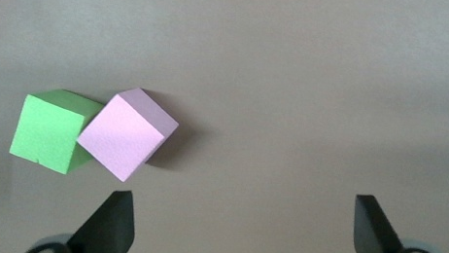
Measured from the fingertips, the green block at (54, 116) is 27.2 cm away.
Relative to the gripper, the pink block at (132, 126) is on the left.
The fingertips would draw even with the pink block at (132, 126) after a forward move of 18.6 cm.
